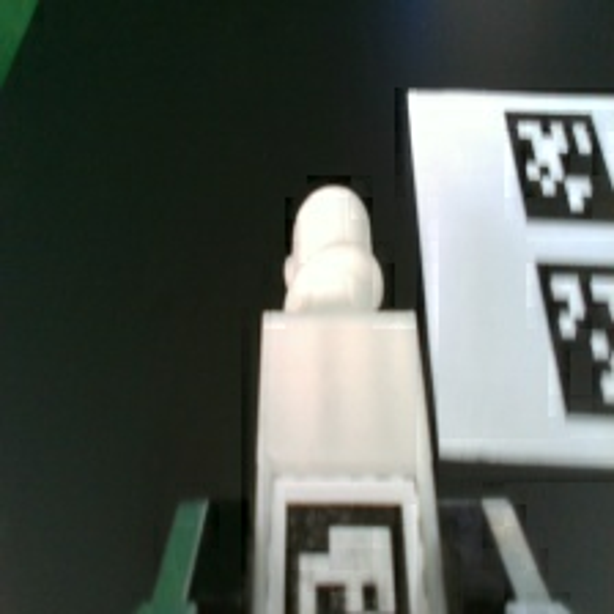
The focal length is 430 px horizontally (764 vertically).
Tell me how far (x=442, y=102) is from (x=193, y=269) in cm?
14.2

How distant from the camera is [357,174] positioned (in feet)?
0.727

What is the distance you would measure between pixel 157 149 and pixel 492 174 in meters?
0.173

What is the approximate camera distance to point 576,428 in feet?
0.563

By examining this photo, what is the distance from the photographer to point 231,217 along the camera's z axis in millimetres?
213

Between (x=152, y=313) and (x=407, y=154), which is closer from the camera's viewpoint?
(x=152, y=313)

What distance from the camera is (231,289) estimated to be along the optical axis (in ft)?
0.650

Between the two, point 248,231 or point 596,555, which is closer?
point 596,555

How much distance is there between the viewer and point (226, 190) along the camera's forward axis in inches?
8.62

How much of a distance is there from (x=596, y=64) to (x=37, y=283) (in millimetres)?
301

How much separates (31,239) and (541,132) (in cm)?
25.8

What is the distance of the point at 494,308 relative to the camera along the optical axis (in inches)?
7.54

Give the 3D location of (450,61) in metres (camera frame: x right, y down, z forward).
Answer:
(0.080, -0.078, 0.249)

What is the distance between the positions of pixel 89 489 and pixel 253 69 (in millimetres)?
152

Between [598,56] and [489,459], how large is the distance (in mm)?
170

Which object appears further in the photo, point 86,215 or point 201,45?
point 201,45

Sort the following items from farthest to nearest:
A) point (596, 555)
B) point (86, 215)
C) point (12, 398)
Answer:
point (86, 215) > point (12, 398) > point (596, 555)

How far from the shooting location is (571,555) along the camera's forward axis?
15.5 cm

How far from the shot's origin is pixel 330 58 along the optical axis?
253mm

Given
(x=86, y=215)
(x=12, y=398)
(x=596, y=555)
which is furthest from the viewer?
(x=86, y=215)

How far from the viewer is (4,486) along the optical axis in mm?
168

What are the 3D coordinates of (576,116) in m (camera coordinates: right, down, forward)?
(0.142, -0.056, 0.232)

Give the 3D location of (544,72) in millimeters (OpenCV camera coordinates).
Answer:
(131, -73, 244)
